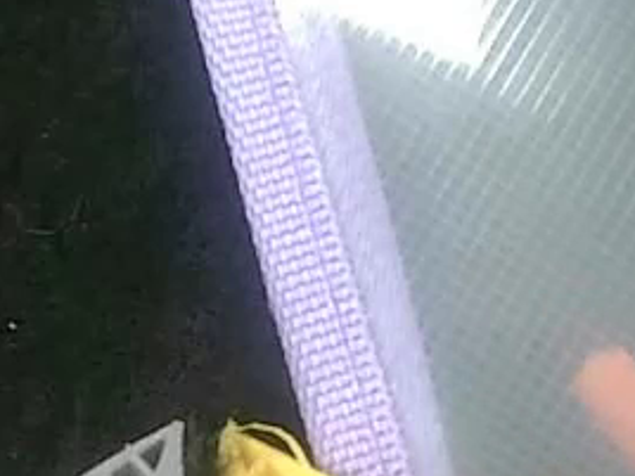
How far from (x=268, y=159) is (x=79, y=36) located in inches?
1.29

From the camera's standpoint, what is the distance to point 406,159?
0.508 feet

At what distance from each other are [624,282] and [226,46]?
0.064 m

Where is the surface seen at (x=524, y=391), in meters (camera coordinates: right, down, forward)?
(0.029, 0.021, 0.148)

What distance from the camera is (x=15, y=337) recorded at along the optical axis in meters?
0.147

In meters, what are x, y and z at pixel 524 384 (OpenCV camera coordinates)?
(0.029, 0.020, 0.148)

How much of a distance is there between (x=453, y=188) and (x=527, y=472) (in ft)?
0.134

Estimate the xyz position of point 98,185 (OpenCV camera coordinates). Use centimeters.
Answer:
(-3.1, -0.7, 15.0)

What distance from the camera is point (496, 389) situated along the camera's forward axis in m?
0.148

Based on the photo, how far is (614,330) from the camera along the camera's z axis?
149mm

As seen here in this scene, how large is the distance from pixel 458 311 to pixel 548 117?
0.031 metres

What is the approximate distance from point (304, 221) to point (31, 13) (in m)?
0.049

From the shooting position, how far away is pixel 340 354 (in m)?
0.141

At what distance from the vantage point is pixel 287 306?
0.468ft

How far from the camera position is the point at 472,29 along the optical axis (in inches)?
6.22

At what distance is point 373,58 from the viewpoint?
157 mm

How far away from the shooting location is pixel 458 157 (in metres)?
0.155

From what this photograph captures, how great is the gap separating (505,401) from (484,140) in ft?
0.122
